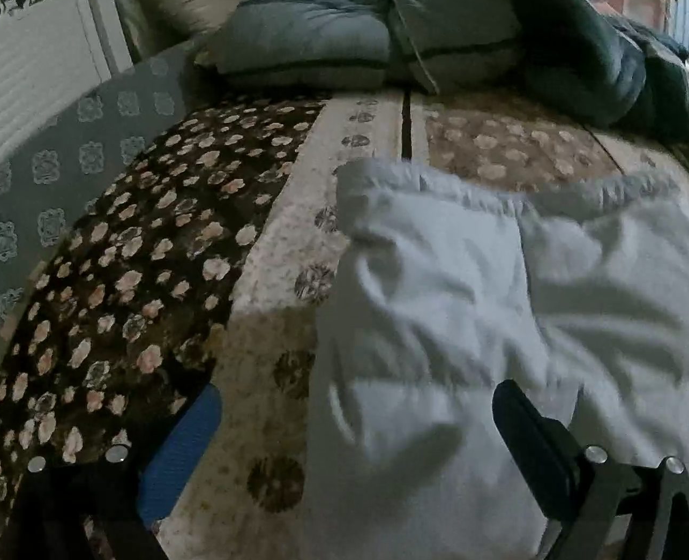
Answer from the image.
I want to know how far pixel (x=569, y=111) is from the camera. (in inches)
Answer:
24.5 in.
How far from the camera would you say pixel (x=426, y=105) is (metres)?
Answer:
0.697 m.
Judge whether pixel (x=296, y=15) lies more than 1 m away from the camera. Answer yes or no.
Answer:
No.
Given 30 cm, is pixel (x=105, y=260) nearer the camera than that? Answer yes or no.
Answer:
No.
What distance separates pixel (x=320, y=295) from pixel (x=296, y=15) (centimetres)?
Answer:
78.6 cm.
